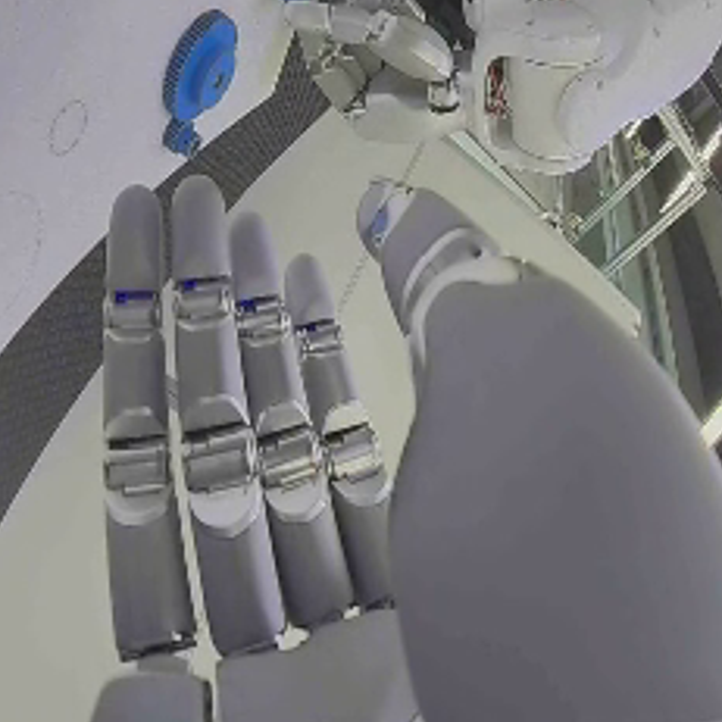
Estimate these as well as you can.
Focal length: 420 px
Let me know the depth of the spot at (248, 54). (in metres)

0.312 metres.

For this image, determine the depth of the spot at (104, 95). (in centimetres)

18.6 centimetres, roughly.

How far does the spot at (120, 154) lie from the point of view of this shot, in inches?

Looks like 9.1 inches.

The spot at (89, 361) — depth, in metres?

I'd estimate 0.338 metres.

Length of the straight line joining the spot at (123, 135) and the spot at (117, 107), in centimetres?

Best guess: 2.3 centimetres.

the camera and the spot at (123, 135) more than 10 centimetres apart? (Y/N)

Y

